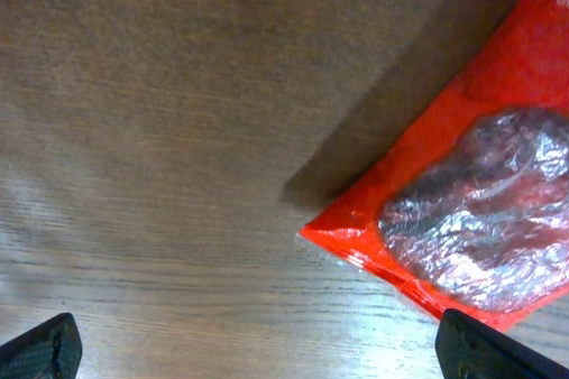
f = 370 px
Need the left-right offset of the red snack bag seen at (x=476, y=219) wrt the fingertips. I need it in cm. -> Right 8.3cm.
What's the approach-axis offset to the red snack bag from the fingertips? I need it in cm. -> 5.1cm.
